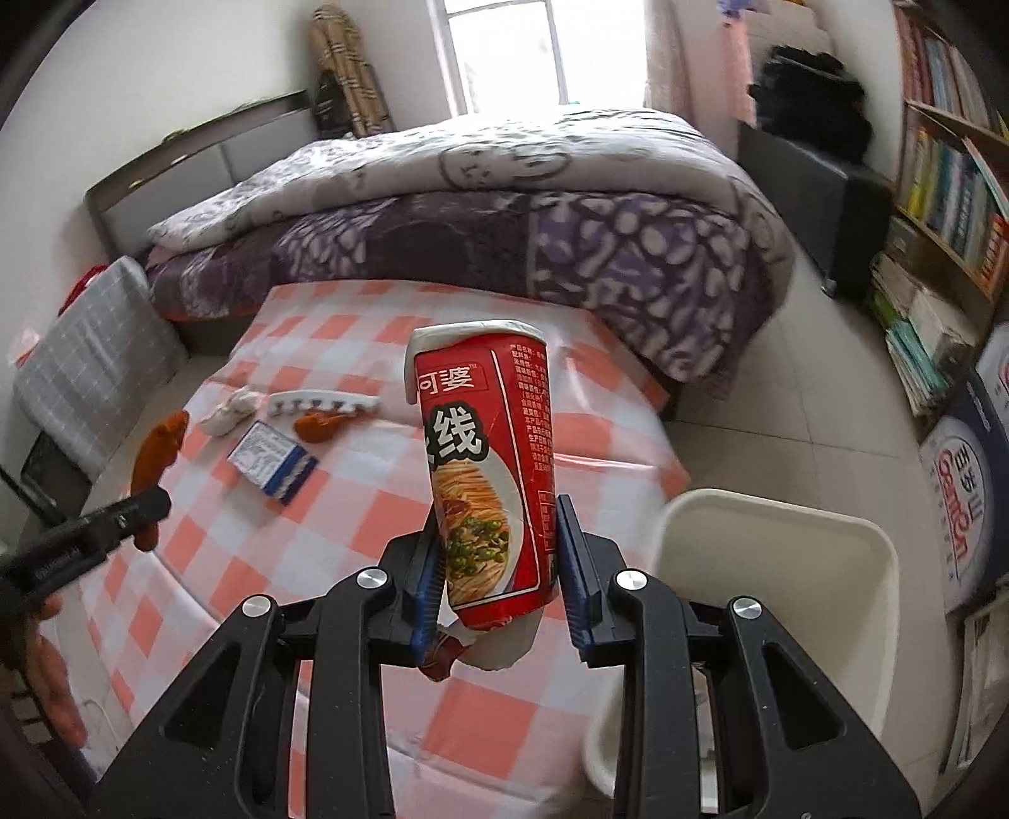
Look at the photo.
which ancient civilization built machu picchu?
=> the inca
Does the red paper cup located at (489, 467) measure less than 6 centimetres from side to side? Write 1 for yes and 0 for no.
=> 1
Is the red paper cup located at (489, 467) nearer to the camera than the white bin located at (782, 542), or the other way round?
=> the red paper cup
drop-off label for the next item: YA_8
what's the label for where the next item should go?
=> YA_8
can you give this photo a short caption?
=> gripper holding a crumpled noodle cup in a bedroom
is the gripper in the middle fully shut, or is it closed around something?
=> closed around something
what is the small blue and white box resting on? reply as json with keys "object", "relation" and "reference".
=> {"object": "small blue and white box", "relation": "on", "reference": "checkered cloth"}
